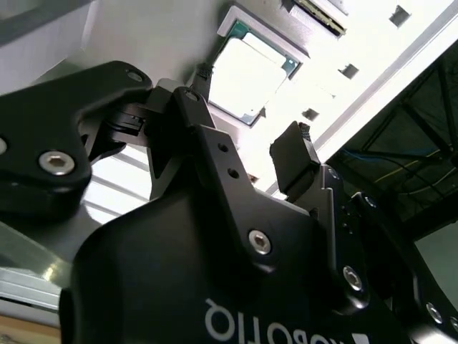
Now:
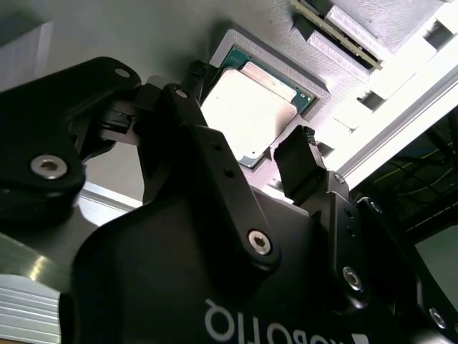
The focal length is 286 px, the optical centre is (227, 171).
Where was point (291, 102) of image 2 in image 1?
[282, 67]
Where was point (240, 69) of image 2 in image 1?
[242, 39]
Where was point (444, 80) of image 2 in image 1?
[406, 53]
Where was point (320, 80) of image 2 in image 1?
[305, 50]
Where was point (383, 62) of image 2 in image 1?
[347, 30]
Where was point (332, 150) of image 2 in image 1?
[317, 114]
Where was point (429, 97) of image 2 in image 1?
[395, 67]
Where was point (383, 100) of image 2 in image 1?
[358, 70]
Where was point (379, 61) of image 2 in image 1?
[345, 30]
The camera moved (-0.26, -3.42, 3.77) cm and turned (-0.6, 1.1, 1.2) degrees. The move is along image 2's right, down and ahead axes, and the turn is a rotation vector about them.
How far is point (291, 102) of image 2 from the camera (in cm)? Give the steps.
Match in image 1: (282, 67)
Lens distortion: small
With the camera's turn undone = (282, 67) rotated by (0.6, -1.1, -1.2) degrees = (274, 63)
Shift in y = 63 − 102 = -39 px
Pixels from centre = 63 − 171 = -108 px
Depth = (focal length × move down − pixels from centre × move ahead) / shift = (286 × (-3.42) − (-108) × 3.77) / (-39) = (-978.12 − (-407.16)) / (-39) = -570.96 / (-39) = 14.6 cm
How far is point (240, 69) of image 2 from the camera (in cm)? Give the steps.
Match in image 1: (242, 39)
Lens distortion: small
With the camera's turn undone = (242, 39) rotated by (0.6, -1.1, -1.2) degrees = (234, 35)
Shift in y = 35 − 69 = -34 px
Pixels from centre = 35 − 171 = -136 px
Depth = (focal length × move down − pixels from centre × move ahead) / shift = (286 × (-3.42) − (-136) × 3.77) / (-34) = (-978.12 − (-512.72)) / (-34) = -465.4 / (-34) = 13.7 cm
